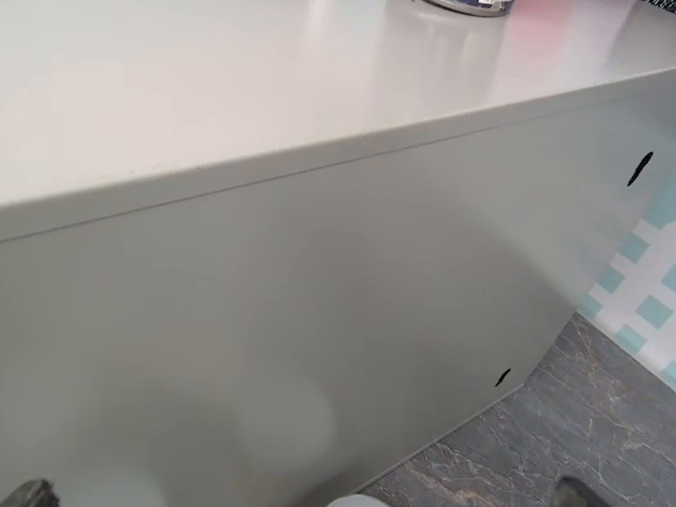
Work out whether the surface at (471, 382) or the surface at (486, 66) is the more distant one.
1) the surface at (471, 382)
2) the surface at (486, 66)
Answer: 1
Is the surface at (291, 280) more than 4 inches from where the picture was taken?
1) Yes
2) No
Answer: 1
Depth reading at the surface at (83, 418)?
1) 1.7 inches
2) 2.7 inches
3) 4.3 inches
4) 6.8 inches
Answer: 4
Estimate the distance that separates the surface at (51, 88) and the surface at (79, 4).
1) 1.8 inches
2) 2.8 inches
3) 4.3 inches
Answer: 2
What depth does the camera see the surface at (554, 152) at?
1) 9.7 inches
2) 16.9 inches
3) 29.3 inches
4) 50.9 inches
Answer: 1
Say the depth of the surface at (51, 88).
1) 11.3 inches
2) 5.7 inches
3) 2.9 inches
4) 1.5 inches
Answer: 2
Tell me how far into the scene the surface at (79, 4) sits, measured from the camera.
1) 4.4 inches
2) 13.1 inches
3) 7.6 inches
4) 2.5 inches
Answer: 3
